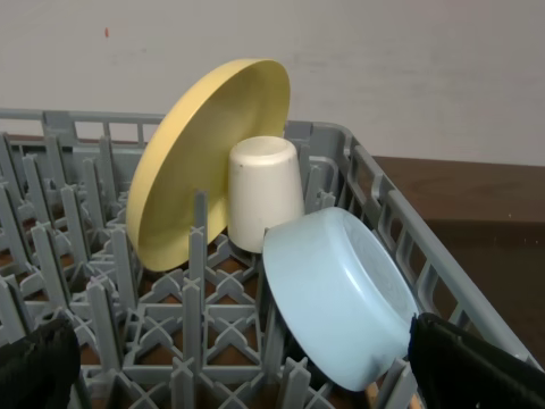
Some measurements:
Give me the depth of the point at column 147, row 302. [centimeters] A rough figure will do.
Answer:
About 29 cm.
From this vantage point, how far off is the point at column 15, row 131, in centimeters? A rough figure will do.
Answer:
About 58 cm.
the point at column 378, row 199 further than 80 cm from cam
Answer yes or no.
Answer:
No.
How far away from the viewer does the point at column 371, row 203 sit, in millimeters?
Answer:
About 348 mm.
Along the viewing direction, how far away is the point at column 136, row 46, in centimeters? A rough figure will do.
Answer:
About 53 cm.
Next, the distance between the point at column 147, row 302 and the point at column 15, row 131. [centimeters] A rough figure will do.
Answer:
About 48 cm.
